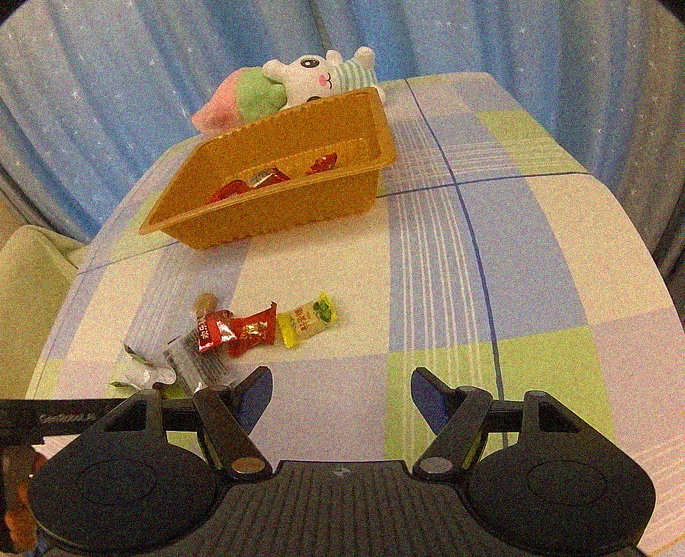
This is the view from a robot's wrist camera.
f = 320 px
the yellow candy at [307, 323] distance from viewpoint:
9.3 in
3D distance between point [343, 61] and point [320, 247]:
14.8 in
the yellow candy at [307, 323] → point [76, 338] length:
14.9 in
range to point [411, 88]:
19.3 in
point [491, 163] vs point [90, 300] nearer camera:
Point [491, 163]
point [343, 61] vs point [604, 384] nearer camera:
Point [604, 384]
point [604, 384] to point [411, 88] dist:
22.0 in
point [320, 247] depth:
11.7 in
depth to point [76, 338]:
13.6 in
